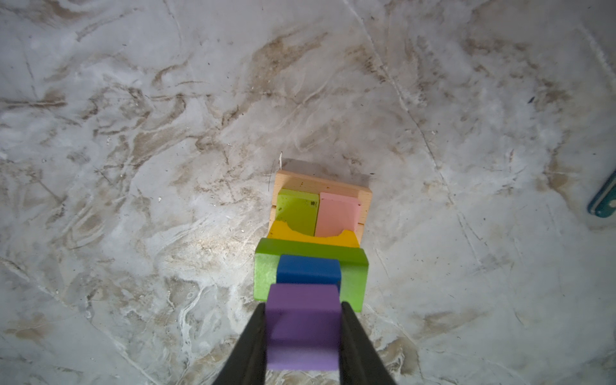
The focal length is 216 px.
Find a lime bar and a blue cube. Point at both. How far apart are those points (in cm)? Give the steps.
Lime bar: at (297, 214), depth ≈ 15.3 cm
Blue cube: at (308, 270), depth ≈ 10.1 cm
Gap across the image ≈ 2.0 cm
Depth gap = 15.3 − 10.1 = 5.2 cm
Total distance = √(gap across the image² + depth gap²) = √(2.0² + 5.2²) = 5.6 cm
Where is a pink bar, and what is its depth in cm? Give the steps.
Position in the image: (336, 216)
Opposite edges: (317, 214), (358, 219)
Apparent size = √((358 − 317)² + (219 − 214)²) = 41 px
True size ≈ 2.8 cm
Depth = focal length × true size ÷ apparent size = 216 × 2.8 ÷ 41 = 14.8 cm
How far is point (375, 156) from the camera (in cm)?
17.0
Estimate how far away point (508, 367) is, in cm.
21.0
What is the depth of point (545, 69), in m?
0.150
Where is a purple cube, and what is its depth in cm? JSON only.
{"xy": [302, 326], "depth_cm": 8.2}
